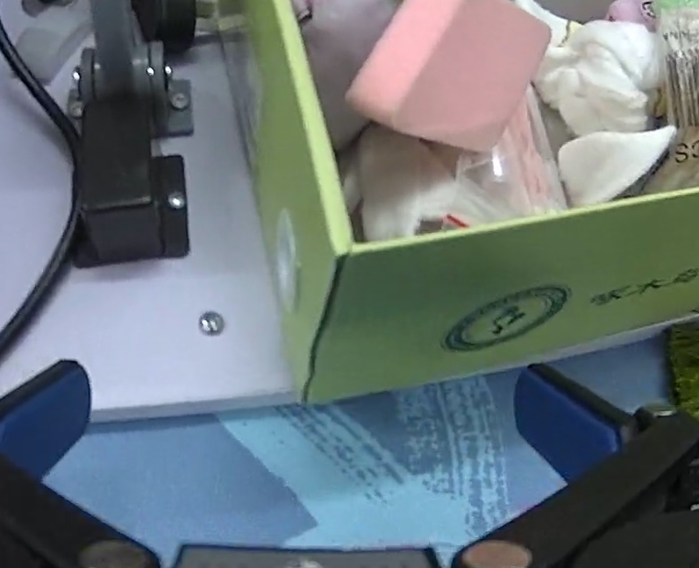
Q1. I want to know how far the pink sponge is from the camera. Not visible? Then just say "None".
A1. 156 millimeters

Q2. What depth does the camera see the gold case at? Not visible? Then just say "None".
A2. None

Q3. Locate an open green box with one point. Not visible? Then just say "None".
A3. (594,293)

